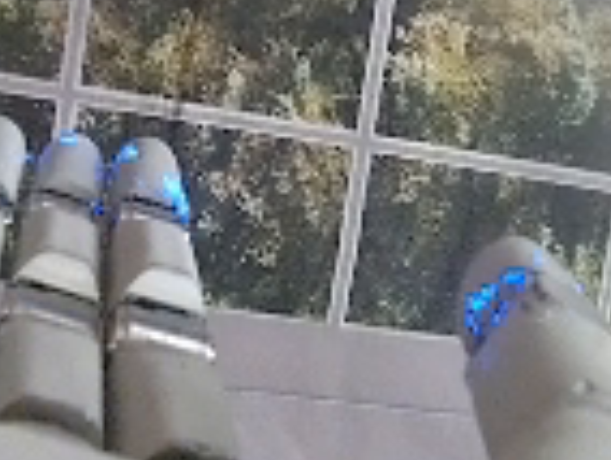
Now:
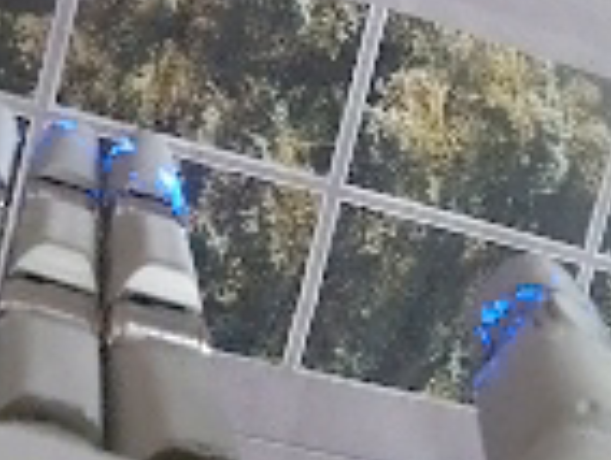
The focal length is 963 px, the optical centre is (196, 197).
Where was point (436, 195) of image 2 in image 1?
[466, 137]
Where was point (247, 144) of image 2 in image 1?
[273, 104]
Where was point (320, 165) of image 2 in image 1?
[348, 118]
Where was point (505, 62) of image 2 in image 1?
out of view
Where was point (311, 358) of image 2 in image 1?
[357, 312]
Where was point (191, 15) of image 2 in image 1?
out of view
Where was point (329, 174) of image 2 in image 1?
[357, 126]
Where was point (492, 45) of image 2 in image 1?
out of view
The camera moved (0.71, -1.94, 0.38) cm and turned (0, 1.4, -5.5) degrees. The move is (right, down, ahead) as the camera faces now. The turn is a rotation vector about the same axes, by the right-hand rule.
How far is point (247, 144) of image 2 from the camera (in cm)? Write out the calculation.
Match in image 1: (273, 104)
Lens distortion: small, but non-square pixels can throw off triangulation
Estimated depth: about 62.2 cm
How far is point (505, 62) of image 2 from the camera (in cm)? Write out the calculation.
Match in image 1: out of view, so can't triangulate
Estimated depth: about 64.9 cm
